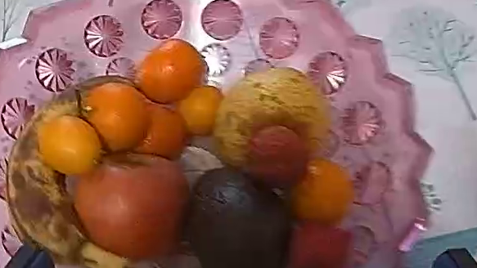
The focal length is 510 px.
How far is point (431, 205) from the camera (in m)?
0.34
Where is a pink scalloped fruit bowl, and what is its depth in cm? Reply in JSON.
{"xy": [158, 6], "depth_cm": 35.4}
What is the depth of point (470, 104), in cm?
38.9
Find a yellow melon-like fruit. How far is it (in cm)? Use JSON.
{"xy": [268, 100], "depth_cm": 29.0}
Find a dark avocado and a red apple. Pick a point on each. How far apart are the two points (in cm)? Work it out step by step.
Dark avocado: pixel (240, 226), depth ≈ 25.7 cm
Red apple: pixel (129, 206), depth ≈ 25.9 cm
Offset in the image plane ≈ 5.9 cm
Depth offset = 25.9 − 25.7 = 0.2 cm
Straight-line distance = √(offset in the image plane² + depth offset²) = √(5.9² + 0.2²) = 5.9 cm
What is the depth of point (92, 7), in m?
0.34
